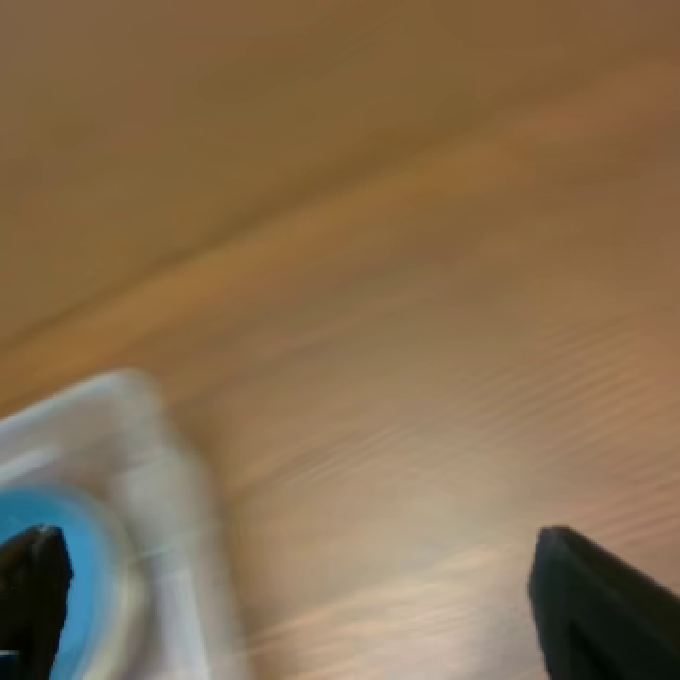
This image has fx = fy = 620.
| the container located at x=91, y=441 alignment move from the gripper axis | 6.3 inches to the left / 8.2 inches down |
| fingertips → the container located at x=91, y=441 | 16.8 inches |
